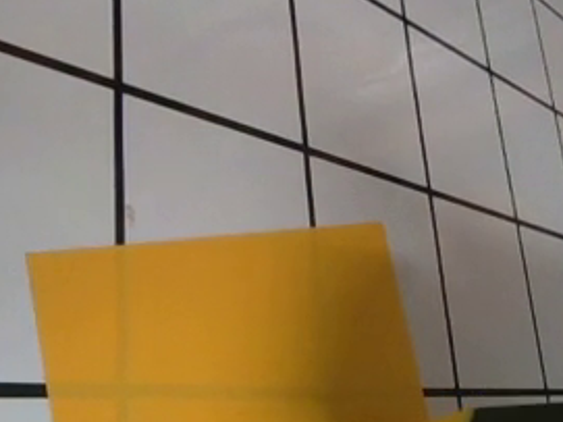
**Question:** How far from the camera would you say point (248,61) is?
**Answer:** 33.4 centimetres

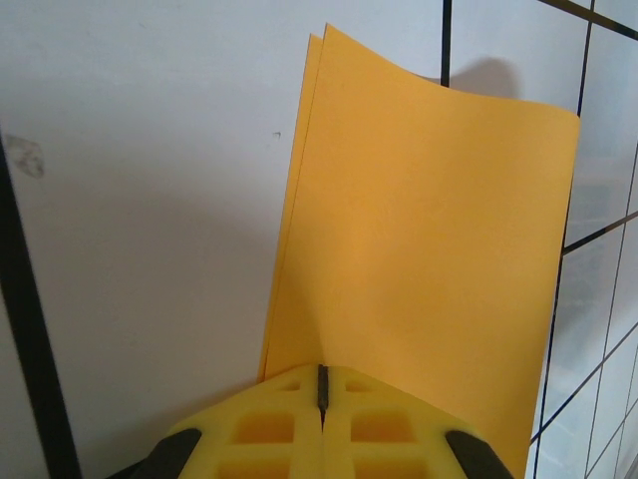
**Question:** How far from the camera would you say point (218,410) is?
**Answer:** 7.1 centimetres

